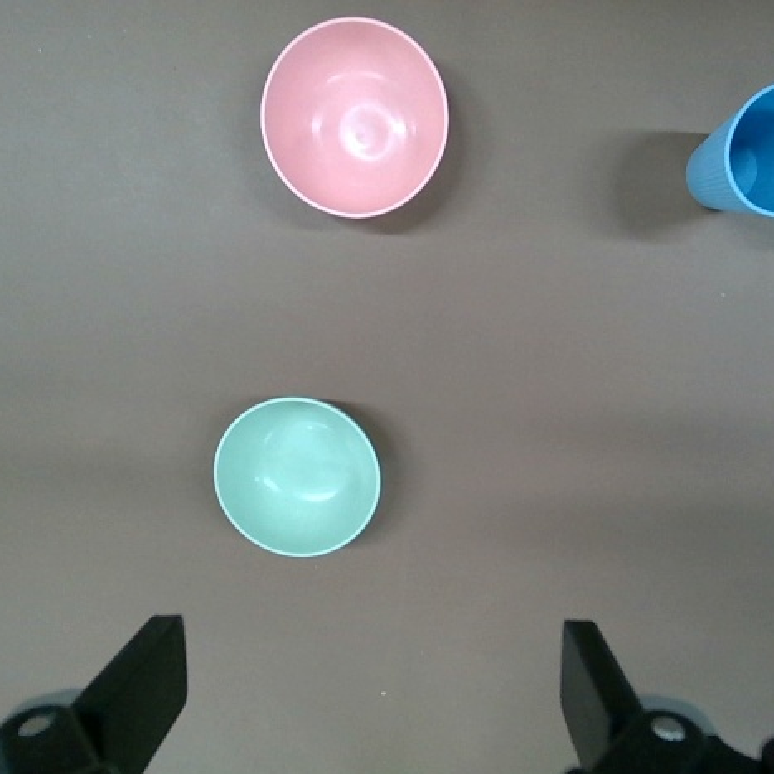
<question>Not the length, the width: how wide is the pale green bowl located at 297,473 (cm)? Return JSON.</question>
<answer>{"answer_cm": 13.4}</answer>
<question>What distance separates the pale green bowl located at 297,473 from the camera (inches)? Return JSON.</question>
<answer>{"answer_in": 22.1}</answer>
